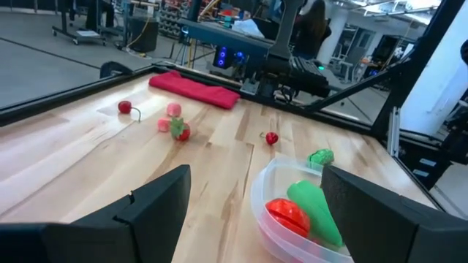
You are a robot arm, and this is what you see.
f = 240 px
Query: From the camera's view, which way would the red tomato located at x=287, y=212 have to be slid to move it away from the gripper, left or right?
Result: right
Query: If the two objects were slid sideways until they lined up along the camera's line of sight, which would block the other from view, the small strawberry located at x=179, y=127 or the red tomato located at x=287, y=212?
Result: the red tomato
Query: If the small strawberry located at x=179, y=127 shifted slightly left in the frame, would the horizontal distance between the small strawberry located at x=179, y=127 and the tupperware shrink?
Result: no
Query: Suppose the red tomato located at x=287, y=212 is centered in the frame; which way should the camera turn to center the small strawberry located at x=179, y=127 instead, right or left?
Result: left
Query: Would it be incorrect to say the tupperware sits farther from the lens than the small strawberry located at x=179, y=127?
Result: yes
